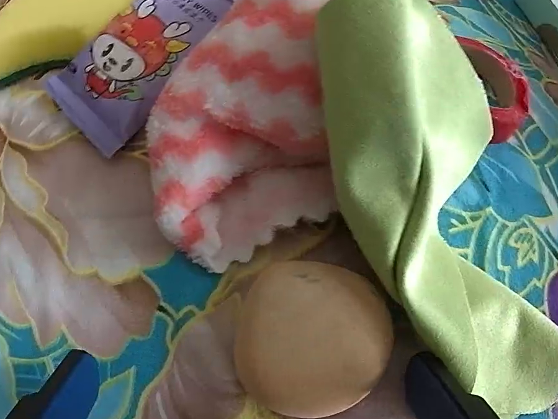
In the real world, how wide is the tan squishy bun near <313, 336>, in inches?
1.9 in
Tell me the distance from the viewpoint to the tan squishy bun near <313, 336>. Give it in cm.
10.5 cm
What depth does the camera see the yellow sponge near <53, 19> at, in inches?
6.2 in
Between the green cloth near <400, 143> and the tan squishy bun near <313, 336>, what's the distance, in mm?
58 mm
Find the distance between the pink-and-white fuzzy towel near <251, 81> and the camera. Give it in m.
0.103 m
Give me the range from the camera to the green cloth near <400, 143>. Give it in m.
0.089 m
